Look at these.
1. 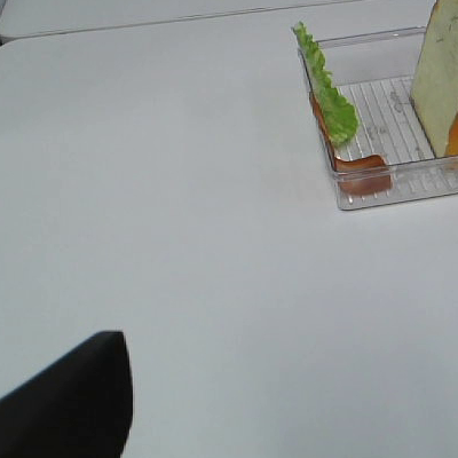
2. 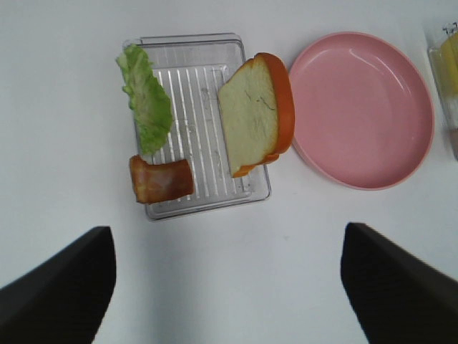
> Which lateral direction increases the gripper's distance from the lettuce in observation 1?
left
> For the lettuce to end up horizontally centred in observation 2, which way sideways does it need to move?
right
